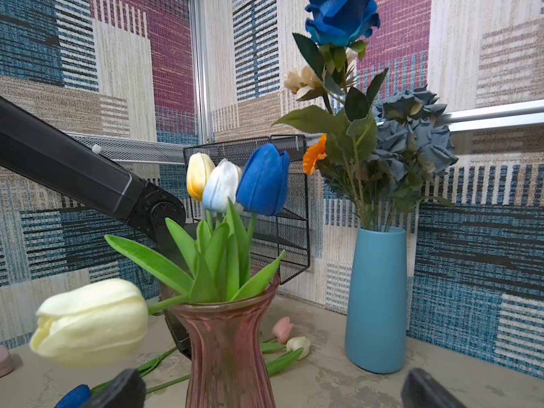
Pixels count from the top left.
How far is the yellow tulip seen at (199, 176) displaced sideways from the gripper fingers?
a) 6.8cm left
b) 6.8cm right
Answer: a
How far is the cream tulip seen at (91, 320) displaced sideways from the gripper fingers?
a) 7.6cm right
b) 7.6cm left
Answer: b
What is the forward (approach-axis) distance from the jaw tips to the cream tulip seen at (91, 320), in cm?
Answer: 2.6cm
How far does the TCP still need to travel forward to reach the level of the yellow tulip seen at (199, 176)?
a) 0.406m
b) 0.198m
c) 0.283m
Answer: b
